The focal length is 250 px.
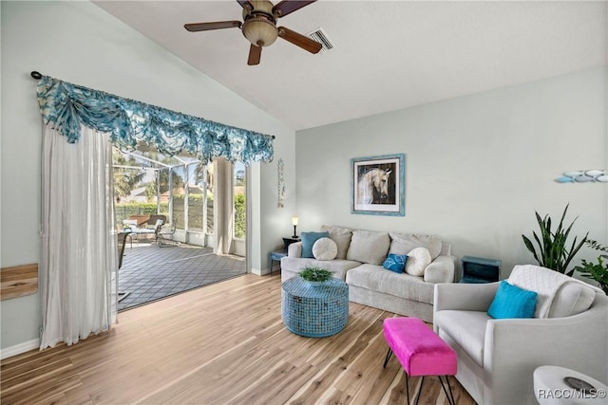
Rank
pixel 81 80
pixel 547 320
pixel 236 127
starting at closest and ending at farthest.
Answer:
pixel 547 320
pixel 81 80
pixel 236 127

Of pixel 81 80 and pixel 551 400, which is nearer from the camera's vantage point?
pixel 551 400

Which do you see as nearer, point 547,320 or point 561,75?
point 547,320

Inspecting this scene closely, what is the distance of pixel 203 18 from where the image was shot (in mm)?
2688

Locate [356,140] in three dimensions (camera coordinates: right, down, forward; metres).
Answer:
(0.91, -1.07, 4.38)

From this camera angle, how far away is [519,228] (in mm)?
3053

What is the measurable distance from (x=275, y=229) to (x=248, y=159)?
4.63 feet

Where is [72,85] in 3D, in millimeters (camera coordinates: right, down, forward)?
(-2251, -1137, 2459)

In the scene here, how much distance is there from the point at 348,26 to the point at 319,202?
2.93 meters

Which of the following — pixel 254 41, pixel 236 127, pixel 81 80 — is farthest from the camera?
pixel 236 127

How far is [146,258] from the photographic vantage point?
5684mm

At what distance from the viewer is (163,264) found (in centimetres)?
521

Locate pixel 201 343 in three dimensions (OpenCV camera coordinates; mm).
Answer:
(-991, 1374, 2453)

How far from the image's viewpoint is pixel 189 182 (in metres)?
7.60

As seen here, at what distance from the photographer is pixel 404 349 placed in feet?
5.69

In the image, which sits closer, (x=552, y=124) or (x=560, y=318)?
(x=560, y=318)

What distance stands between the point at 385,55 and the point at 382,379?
318 centimetres

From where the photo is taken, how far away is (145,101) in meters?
3.05

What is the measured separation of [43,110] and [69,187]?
2.38 ft

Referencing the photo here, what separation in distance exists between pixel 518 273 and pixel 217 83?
4.27 meters

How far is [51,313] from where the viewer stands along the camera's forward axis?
2383 millimetres

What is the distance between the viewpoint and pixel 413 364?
5.41ft

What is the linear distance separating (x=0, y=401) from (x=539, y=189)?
5.24 metres
